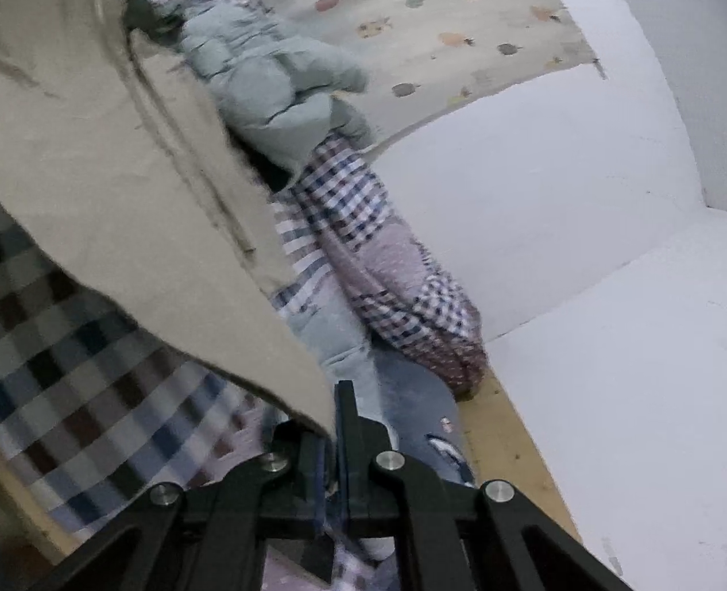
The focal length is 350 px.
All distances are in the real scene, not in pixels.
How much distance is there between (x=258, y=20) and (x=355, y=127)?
0.478 meters

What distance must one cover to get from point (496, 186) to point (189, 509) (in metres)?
1.629

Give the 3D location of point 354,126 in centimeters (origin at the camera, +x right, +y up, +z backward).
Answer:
(-1.9, 53.6, -103.1)

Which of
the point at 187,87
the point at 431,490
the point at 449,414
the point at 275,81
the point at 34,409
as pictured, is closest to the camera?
the point at 431,490

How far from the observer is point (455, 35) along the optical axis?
1.264 meters

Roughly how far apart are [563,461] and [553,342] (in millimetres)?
658

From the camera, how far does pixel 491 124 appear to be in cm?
138.3

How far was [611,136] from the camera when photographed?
1352mm

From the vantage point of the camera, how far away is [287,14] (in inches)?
48.51

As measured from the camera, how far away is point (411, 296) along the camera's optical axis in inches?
43.34

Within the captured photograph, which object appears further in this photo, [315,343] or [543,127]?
[543,127]

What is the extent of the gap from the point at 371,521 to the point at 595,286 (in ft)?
6.262

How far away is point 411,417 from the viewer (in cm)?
84.3

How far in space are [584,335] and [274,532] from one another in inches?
62.24

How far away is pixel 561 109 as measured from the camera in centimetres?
133.9

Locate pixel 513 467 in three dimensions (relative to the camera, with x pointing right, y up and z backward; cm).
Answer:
(44.0, -48.7, -86.5)

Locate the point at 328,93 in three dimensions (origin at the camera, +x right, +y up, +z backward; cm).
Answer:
(-7.8, 51.6, -79.7)

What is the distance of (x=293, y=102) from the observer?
2.401ft

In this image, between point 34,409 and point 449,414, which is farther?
point 449,414

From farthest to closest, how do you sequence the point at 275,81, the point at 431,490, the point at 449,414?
the point at 449,414
the point at 275,81
the point at 431,490

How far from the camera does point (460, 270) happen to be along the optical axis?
156.3 cm

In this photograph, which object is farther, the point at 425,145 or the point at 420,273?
the point at 425,145

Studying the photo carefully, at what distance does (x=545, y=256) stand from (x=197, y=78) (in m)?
1.573
